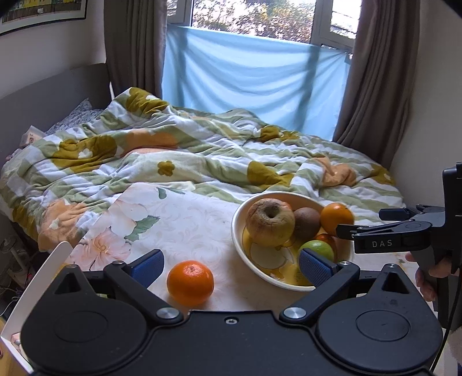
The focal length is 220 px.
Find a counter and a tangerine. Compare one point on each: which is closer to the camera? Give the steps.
Counter: pixel (184, 228), depth ≈ 34.0 cm
Tangerine: pixel (190, 283), depth ≈ 22.5 cm
Depths: 22.5 < 34.0
Closer to the camera: tangerine
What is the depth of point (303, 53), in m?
1.105
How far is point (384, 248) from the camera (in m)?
0.172
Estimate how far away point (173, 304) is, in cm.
23.9
